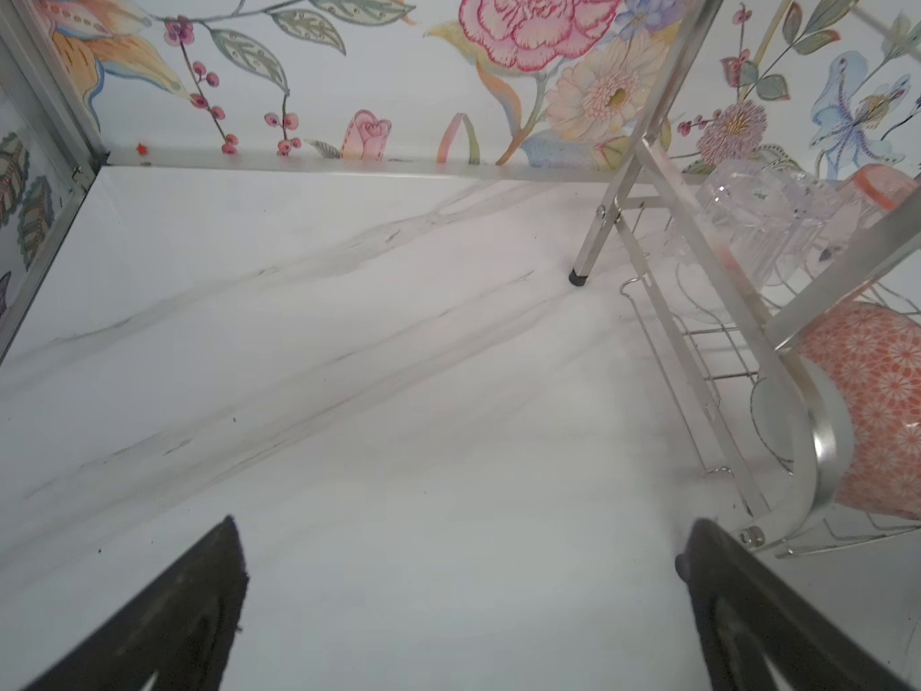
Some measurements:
Q1. After mirroring the image top-to-bottom, is the patterned bowl at x=901, y=414 on the right or left side?
A1. right

Q2. One statement says the patterned bowl at x=901, y=414 is right of the image centre; another says it is left. Which should be accepted, the first or the second?
A2. the first

